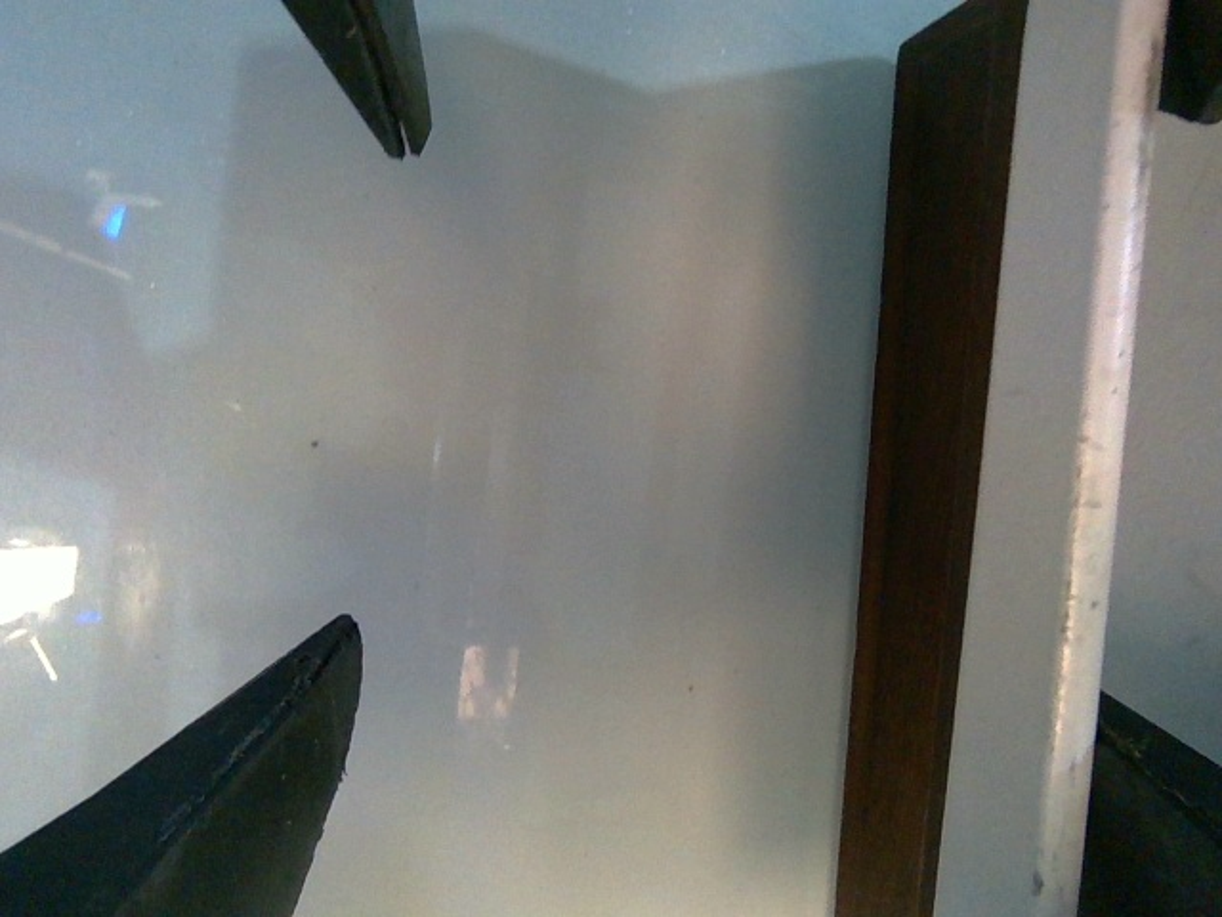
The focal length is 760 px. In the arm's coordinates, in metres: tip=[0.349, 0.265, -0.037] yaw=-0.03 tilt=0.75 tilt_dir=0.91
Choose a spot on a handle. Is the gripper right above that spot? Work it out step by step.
Handle: at (1089, 480)
Going straight down, the gripper lands at: (410, 567)
Gap right in the picture ≈ 0.018 m
Gap up in the picture ≈ 0.021 m
Picture right, in the arm's axes = (cos(yaw), sin(yaw)) = (cos(-0.03), sin(-0.03)) = (1.000, -0.030)
Picture up, in the arm's axes = (-sin(yaw), cos(yaw)) = (0.030, 1.000)
Move = gap right × picture right + gap up × picture up = 0.018 × (1.000, -0.030) + 0.021 × (0.030, 1.000) = (0.019, 0.020) m
New position = tip + move = (0.349, 0.265) + (0.019, 0.020) = (0.368, 0.285) m
Length of the move = √(0.019² + 0.020²) = 0.028 m
Lined up (within 0.02 m)? 0.028 ≥ 0.02, so no
